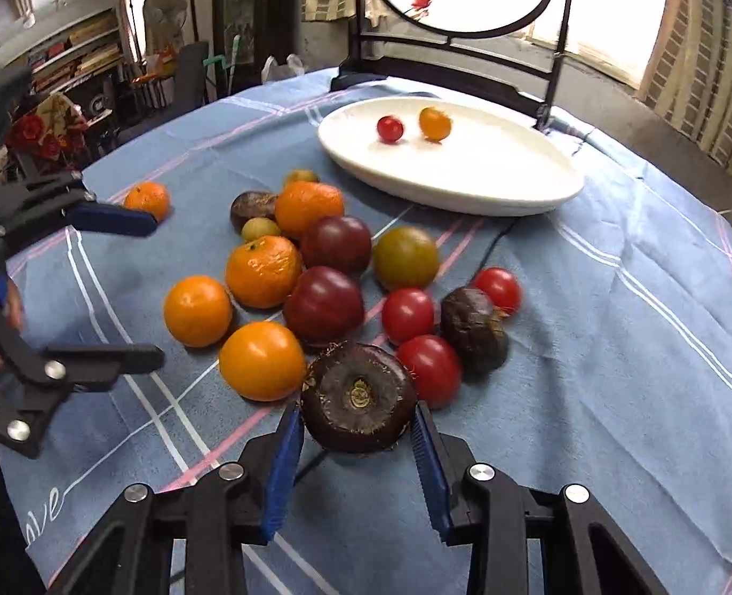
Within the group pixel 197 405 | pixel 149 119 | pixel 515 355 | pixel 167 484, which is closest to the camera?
pixel 167 484

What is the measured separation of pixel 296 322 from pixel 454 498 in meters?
0.105

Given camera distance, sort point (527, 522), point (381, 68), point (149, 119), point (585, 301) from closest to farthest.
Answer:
point (527, 522)
point (585, 301)
point (381, 68)
point (149, 119)

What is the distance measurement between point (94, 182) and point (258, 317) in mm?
365

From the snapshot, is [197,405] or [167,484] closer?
[167,484]

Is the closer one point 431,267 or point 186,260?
point 431,267

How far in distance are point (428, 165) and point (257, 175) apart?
157mm

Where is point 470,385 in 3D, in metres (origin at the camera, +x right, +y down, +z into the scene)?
(0.051, 0.042, 0.152)

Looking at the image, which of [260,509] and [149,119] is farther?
[149,119]

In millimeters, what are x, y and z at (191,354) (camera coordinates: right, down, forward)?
(-93, 29, 156)

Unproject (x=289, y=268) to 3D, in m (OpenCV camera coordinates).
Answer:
(-0.040, -0.016, 0.170)

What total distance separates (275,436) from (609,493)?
6.29 inches

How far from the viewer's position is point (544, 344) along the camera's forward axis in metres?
0.160

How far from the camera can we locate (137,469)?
0.358 ft

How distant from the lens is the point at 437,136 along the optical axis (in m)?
0.322

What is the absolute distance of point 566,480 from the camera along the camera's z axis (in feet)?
0.359

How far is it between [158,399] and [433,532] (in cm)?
14.4

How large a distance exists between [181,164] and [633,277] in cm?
46.1

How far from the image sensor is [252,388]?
12.7cm

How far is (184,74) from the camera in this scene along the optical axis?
1459 mm

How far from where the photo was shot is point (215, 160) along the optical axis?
0.298 metres

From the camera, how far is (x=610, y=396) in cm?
14.5

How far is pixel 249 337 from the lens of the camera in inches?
5.27
